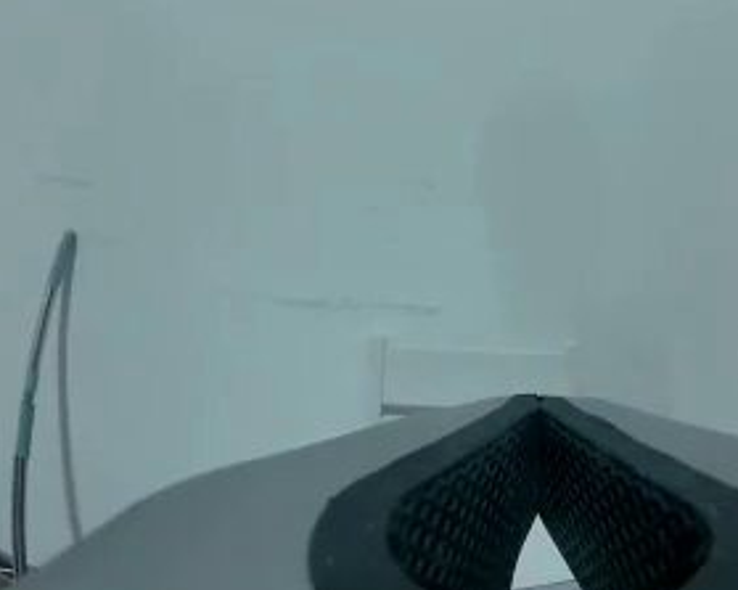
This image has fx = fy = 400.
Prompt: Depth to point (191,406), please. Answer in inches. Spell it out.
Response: Thirty inches.

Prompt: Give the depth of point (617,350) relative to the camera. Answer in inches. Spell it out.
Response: Twenty-six inches.

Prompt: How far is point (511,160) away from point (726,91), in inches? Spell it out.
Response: Twenty-one inches.

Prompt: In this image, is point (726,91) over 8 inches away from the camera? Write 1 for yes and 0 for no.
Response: 1

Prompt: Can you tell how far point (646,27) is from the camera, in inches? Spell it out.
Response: Twenty inches.

